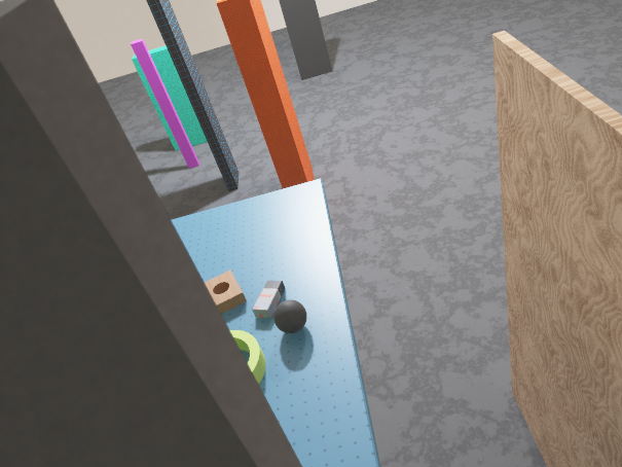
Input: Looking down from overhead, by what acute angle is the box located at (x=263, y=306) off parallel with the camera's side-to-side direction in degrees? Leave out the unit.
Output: 71
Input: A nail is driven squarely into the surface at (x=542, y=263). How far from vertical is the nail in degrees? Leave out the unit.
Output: 90
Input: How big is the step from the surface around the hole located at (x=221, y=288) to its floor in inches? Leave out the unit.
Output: 0.6
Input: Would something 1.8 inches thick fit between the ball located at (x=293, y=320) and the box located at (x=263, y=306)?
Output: no
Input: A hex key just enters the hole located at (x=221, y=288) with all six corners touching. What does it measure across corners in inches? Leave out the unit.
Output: 1.0
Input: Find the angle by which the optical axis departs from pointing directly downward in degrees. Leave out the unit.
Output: 55
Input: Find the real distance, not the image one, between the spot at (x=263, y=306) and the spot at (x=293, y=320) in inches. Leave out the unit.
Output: 2.9
